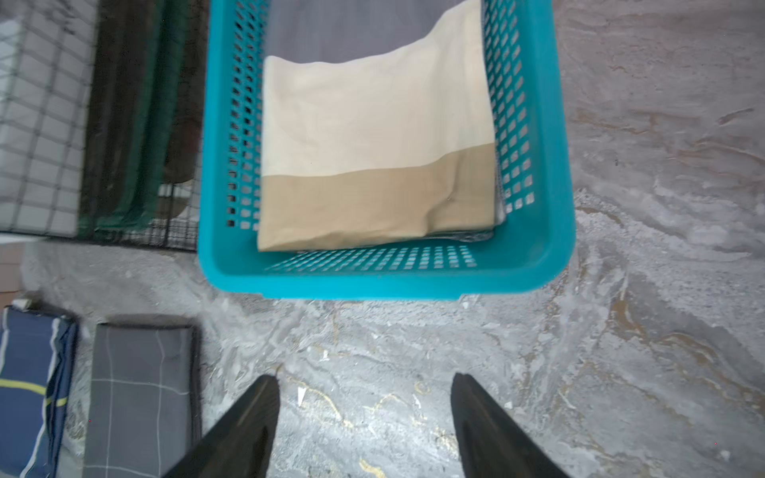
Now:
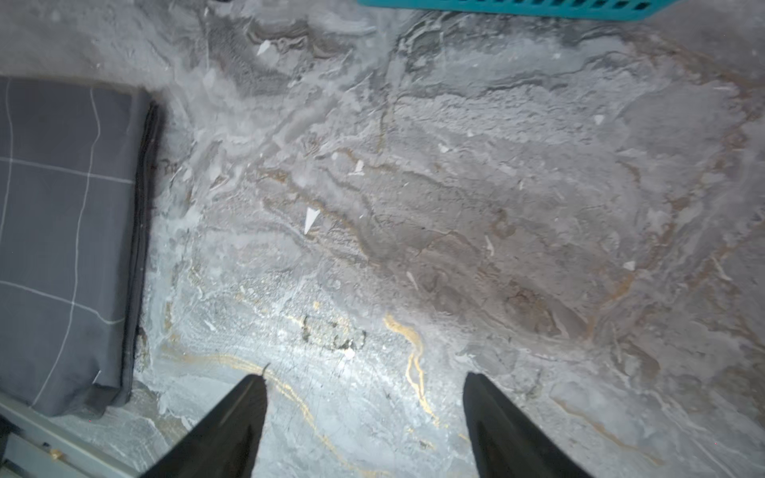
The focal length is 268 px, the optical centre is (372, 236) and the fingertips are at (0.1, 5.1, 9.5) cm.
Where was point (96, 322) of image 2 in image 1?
out of view
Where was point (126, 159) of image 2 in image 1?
[182, 373]
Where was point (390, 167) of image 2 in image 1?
[344, 353]
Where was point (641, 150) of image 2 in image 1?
[496, 323]
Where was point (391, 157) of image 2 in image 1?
[344, 345]
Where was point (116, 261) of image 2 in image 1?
[183, 445]
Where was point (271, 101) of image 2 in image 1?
[264, 316]
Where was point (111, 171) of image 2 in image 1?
[174, 385]
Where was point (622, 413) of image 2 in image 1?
out of view
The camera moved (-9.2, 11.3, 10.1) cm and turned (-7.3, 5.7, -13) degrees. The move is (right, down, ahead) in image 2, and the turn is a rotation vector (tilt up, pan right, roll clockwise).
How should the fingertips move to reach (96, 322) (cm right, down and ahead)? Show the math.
Match in image 1: out of view, so can't triangulate
Depth: about 20.5 cm
Right of the camera: about -21.1 cm
Down from the camera: about 6.1 cm
Offset = (right, down, depth) - fingertips = (-21.1, 6.1, 20.5) - (0.1, 5.1, 9.5) = (-21.2, 1.0, 11.0) cm
Between the fingers? no
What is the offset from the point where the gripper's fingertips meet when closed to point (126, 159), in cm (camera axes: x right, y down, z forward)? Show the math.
Match in image 1: (182, 373)
Lens distortion: small, but non-square pixels can throw off triangulation
Depth: about 20.9 cm
Right of the camera: about -19.2 cm
Down from the camera: about -5.6 cm
Offset = (right, down, depth) - fingertips = (-19.2, -5.6, 20.9) - (0.1, 5.1, 9.5) = (-19.3, -10.7, 11.4) cm
Between the fingers? no
